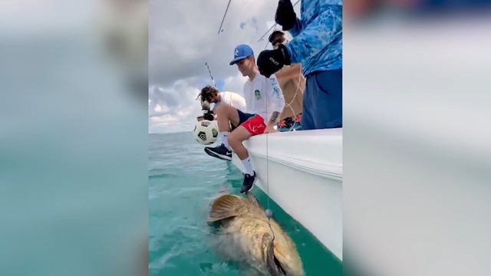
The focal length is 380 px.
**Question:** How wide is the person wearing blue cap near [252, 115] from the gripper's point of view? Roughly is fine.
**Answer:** 42 cm

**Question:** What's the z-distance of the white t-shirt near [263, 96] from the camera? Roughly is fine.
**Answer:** 280 cm

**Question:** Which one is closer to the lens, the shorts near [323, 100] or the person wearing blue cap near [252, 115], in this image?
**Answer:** The shorts

